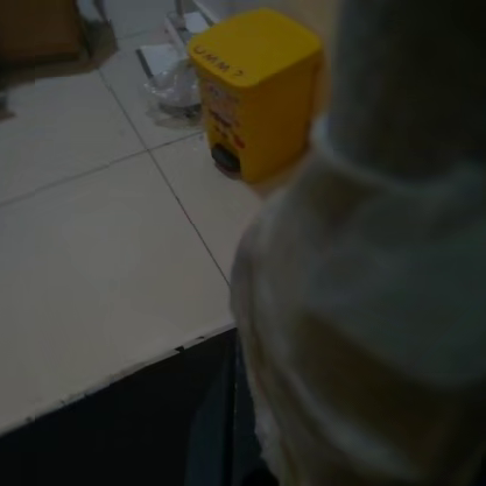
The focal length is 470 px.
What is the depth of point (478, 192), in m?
0.045
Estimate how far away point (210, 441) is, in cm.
6.9
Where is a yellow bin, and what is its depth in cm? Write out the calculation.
Position in the image: (256, 61)
Endpoints: (203, 107), (313, 82)
Apparent size = sqrt((313 - 203)^2 + (107 - 82)^2) = 113 px
Physical size ≈ 22.4 cm
Distance from the camera = focal length * physical size / apparent size = 470 * 22.4 / 113 = 93.2 cm
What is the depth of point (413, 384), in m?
0.048
